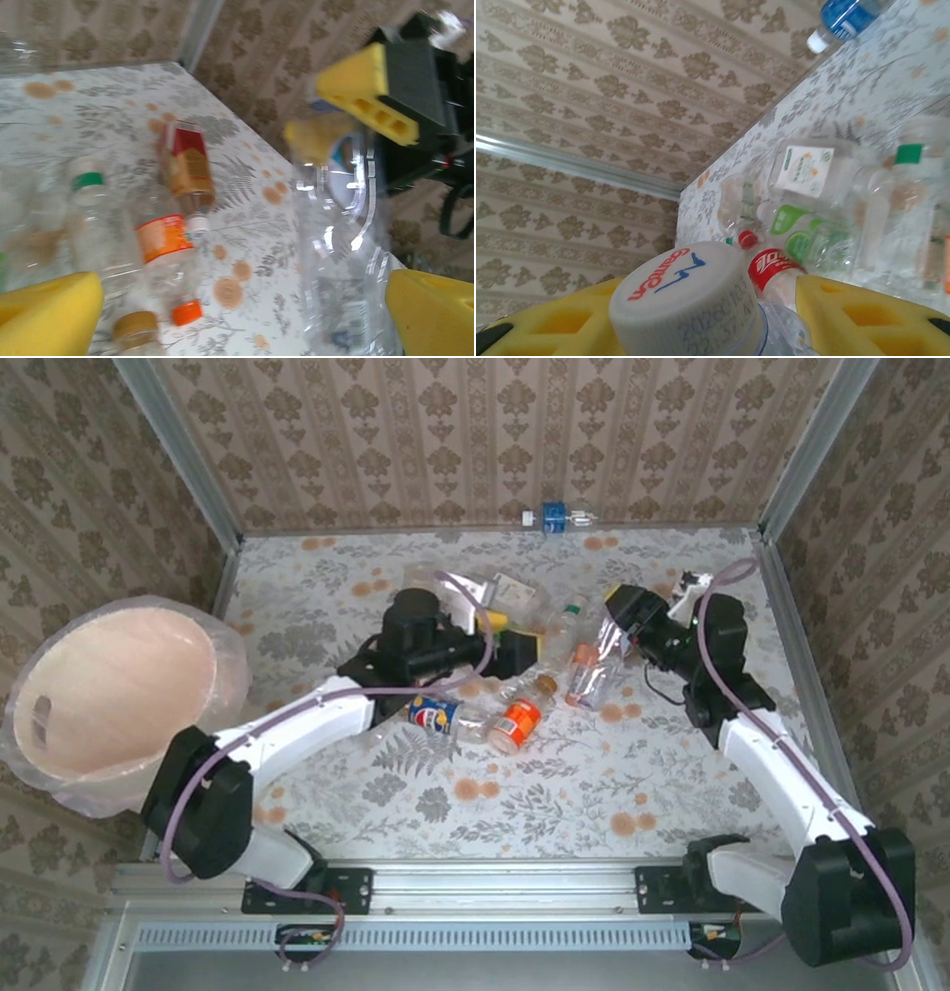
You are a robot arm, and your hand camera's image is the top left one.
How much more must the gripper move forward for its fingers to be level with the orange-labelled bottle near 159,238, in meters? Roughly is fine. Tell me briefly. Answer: 0.18 metres from the fingertips.
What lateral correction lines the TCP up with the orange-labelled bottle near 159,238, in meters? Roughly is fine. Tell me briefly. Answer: Best guess: 0.09 metres to the left.
